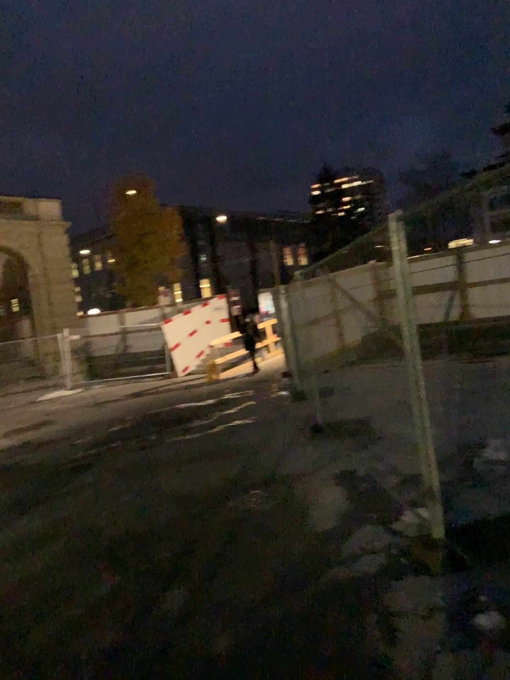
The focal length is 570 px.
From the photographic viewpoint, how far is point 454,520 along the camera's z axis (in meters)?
3.10

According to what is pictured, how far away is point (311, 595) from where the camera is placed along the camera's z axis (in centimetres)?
300

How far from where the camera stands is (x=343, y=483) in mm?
4734

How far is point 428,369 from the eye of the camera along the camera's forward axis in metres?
3.12

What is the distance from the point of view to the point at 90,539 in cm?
433

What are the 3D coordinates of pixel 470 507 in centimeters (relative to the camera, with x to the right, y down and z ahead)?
(107, 87, 281)

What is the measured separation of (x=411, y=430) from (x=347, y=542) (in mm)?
833

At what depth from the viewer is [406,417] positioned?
12.2ft

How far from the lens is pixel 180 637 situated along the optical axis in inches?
110

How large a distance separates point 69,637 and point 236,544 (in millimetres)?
1256

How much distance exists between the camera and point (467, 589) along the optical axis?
9.29ft

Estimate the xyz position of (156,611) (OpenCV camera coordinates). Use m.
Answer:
(-0.53, 1.52, 3.08)

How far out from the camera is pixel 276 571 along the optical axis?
11.1 feet

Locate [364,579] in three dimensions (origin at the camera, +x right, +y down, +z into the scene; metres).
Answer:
(0.61, 1.36, 3.11)
